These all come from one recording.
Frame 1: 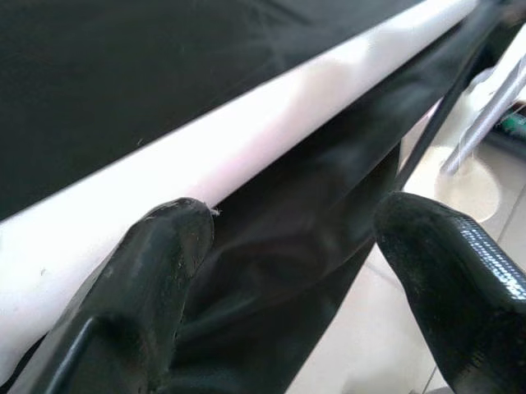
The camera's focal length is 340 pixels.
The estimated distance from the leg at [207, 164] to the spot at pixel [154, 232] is 9.1 centimetres.
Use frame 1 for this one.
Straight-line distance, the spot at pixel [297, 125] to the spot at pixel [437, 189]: 82.0 centimetres.
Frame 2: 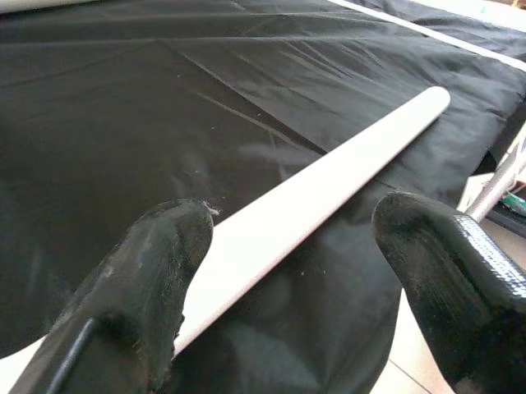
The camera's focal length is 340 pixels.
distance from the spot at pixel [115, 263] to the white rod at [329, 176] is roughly 17.5 centimetres
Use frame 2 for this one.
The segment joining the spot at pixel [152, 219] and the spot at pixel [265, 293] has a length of 11.8 centimetres.
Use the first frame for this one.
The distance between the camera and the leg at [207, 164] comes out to 15.8 centimetres.
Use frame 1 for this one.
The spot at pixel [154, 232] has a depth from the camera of 7.0 centimetres.
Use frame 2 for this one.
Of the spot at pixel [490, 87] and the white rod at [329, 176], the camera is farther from the spot at pixel [490, 87].
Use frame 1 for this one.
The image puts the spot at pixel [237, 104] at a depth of 17.3 centimetres.
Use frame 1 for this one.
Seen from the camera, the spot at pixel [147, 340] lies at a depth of 6.0 centimetres.
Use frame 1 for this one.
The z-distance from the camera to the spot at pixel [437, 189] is 89.0 centimetres.
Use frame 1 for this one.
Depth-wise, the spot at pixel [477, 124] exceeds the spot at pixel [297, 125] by 64.1 centimetres.
